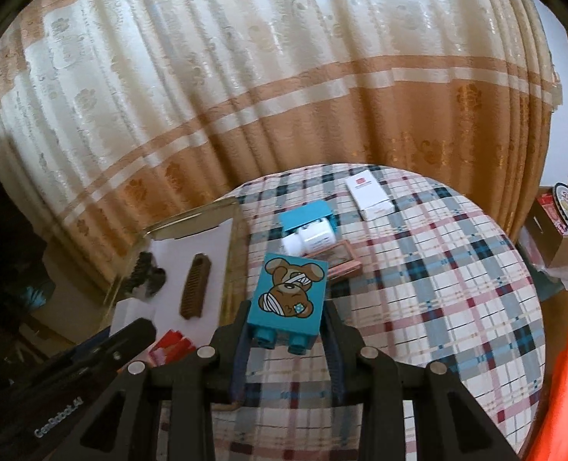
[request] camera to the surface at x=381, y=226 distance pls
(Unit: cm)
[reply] Roughly 27.6 cm.
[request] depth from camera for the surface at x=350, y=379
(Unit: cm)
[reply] The surface at x=350, y=379 sits about 6.4 cm away.
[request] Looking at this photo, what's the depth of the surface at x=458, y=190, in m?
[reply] Maybe 0.568 m.
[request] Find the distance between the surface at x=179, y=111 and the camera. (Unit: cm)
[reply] 43.6 cm, roughly.
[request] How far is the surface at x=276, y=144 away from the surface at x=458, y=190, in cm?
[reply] Looks like 55.6 cm.
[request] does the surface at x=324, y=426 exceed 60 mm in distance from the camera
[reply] Yep.
